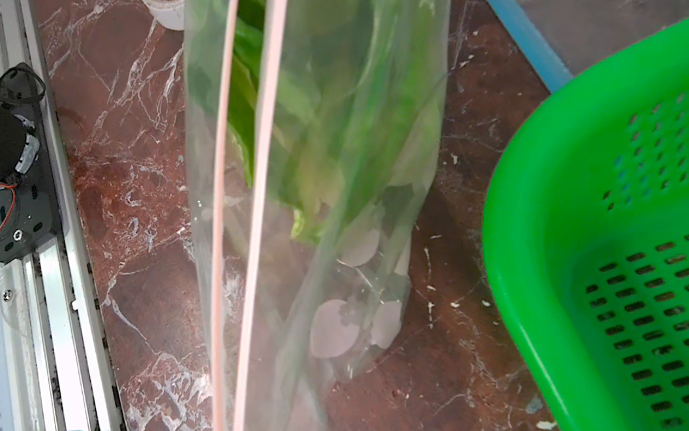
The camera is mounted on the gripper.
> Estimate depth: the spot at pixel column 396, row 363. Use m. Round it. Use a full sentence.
The range from the camera to the spot at pixel column 396, row 363 is 0.26 meters.
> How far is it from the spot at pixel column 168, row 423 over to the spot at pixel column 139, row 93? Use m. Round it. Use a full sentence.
The segment joining the spot at pixel column 168, row 423 and the spot at pixel column 139, row 93 has a length of 0.26 meters.
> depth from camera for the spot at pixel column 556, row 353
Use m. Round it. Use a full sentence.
Looking through the camera, the spot at pixel column 556, row 353 is about 0.16 meters away.
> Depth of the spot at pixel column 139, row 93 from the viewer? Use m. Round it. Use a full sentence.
The spot at pixel column 139, row 93 is at a depth of 0.36 meters.
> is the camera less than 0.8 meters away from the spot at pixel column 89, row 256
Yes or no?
yes
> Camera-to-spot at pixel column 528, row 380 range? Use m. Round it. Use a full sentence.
Relative to the camera, the spot at pixel column 528, row 380 sits at a depth of 0.25 meters.
